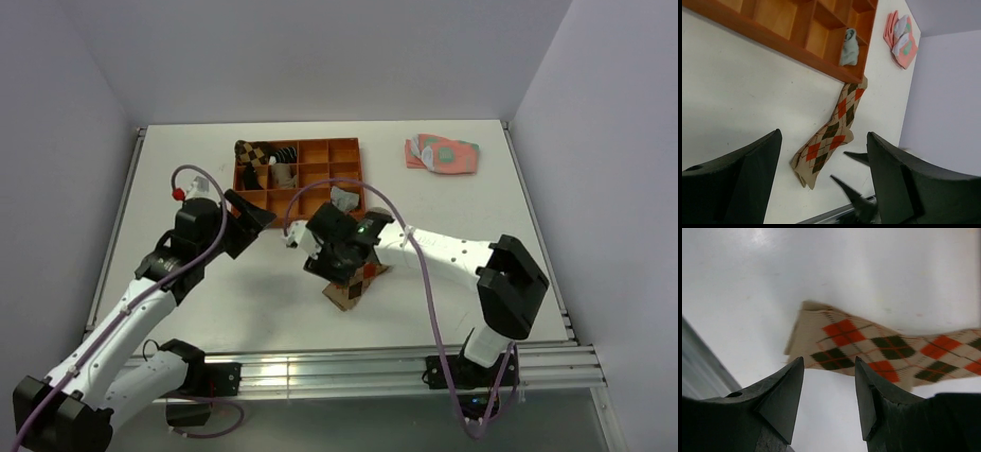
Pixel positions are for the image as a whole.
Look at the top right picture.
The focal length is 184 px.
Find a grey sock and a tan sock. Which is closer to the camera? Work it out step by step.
Grey sock: at (850, 46), depth ≈ 35.2 cm
Tan sock: at (831, 135), depth ≈ 40.9 cm
Comparison: 35.2 < 40.9
Answer: grey sock
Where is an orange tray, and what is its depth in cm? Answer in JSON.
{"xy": [766, 39], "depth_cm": 25.5}
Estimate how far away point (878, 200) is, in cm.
11.3
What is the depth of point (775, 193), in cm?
33.4
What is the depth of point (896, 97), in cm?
68.6
